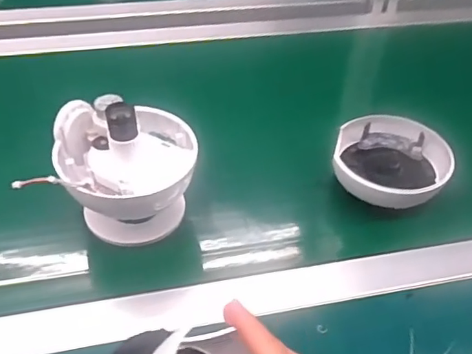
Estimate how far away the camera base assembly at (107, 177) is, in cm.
45.4
